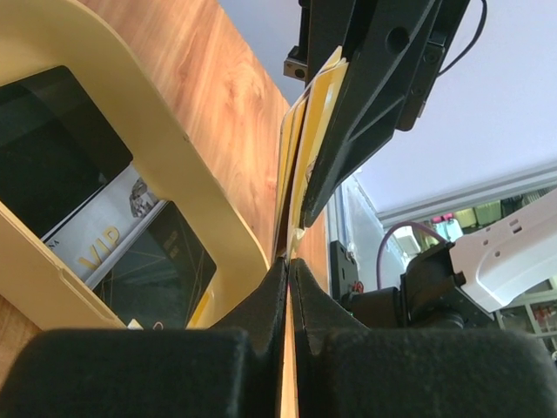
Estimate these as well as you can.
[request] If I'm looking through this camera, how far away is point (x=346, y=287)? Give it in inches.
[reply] 17.8 in
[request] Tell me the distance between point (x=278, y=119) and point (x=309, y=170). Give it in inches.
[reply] 11.6 in
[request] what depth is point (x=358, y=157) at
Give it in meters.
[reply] 0.184 m
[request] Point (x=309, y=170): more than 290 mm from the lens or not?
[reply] No
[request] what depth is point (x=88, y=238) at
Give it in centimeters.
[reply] 17.0 cm
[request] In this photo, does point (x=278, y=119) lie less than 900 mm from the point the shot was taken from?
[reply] Yes
